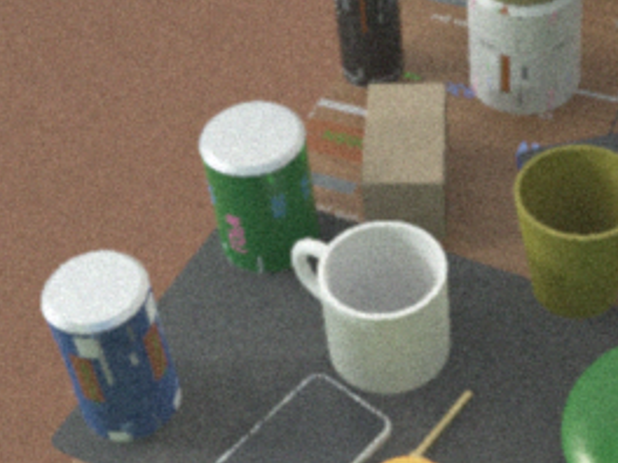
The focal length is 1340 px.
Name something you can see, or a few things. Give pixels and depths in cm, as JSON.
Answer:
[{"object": "box", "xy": [406, 157], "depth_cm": 97.1}, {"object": "can", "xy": [366, 5], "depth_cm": 104.9}, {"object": "mug", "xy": [382, 286], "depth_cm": 94.9}]

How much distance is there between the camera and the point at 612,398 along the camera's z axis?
870 mm

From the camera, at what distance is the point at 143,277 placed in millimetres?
839

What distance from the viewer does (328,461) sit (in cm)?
86.5

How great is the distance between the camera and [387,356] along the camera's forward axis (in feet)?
2.87

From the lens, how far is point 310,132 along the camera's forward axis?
1.09 metres

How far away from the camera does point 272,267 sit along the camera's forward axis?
0.98 meters
